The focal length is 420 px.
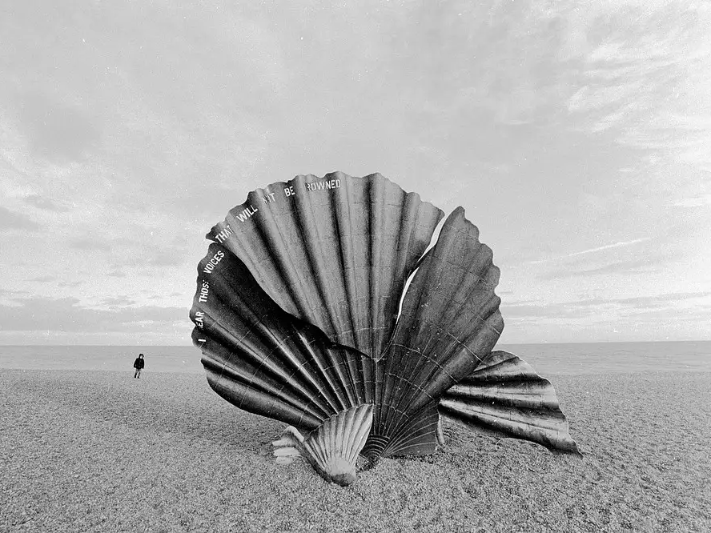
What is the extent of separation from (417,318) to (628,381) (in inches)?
492

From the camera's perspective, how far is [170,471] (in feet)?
13.6

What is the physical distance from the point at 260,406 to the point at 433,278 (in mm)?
2151

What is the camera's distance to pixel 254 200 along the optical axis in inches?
173

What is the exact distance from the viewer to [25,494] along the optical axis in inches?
143

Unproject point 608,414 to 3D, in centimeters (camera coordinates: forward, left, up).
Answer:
(740, -441, -259)

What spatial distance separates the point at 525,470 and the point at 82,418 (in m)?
6.10

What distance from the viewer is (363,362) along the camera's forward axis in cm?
408

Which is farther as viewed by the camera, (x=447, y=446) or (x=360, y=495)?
(x=447, y=446)

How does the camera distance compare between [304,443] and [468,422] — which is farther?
[468,422]

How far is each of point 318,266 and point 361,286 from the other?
479 mm

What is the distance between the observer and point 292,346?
4232mm

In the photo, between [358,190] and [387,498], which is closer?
[387,498]

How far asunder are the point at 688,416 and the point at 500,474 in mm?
5717

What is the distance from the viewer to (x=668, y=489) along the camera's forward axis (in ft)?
13.4

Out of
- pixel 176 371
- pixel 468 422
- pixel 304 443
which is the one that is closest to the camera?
pixel 304 443

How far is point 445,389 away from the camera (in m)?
4.10

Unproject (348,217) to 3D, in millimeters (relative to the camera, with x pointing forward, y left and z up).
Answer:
(4375, 71, 509)

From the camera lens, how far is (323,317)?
4.12 m

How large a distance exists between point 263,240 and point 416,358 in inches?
76.9

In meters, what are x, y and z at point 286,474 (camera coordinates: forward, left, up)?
(3.96, 0.65, -1.96)

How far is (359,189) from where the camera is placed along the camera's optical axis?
4.48 meters

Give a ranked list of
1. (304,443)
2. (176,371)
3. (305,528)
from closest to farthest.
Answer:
(305,528)
(304,443)
(176,371)
